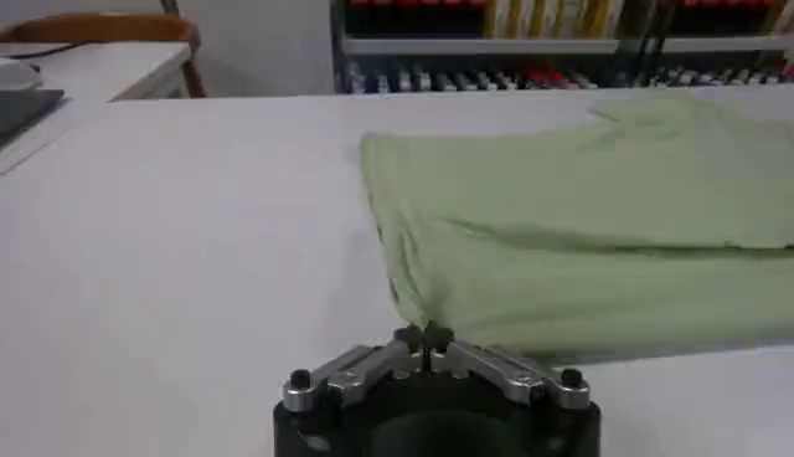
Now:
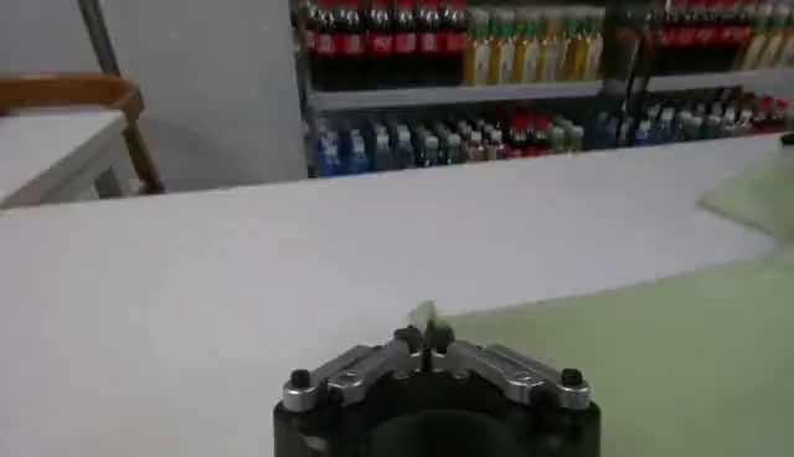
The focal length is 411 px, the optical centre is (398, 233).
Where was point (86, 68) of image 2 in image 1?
[152, 10]
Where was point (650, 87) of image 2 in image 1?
[664, 48]
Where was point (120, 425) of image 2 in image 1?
[204, 193]
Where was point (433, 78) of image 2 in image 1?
[455, 30]
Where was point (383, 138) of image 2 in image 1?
[407, 83]
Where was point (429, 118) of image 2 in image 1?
[452, 70]
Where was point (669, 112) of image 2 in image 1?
[688, 74]
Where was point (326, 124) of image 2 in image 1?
[356, 69]
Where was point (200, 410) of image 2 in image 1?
[244, 191]
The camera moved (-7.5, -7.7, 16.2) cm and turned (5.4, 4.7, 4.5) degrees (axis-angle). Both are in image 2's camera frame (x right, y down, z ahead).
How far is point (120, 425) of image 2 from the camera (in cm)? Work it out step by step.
Same point in image 1: (204, 193)
Lens distortion: small
Corrected for the turn = (204, 193) rotated by (-5.4, -4.7, -4.5) degrees = (161, 248)
Parallax in y = 248 - 425 = -177 px
Pixels from centre = 248 - 233 = 15 px
Depth = (focal length * move down - pixels from centre * move ahead) / parallax = (411 * (-7.7) - 15 * 16.2) / (-177) = (-3164.7 - 243) / (-177) = -3407.7 / (-177) = 19.3 cm
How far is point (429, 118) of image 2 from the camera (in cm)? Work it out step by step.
Same point in image 1: (452, 70)
Lens distortion: small
Corrected for the turn = (452, 70) rotated by (-5.4, -4.7, -4.5) degrees = (406, 112)
Parallax in x = 406 - 429 = -23 px
Pixels from centre = 406 - 398 = 8 px
Depth = (focal length * move right - pixels from centre * move ahead) / parallax = (411 * (-7.5) - 8 * 16.2) / (-23) = (-3082.5 - 129.6) / (-23) = -3212.1 / (-23) = 139.7 cm
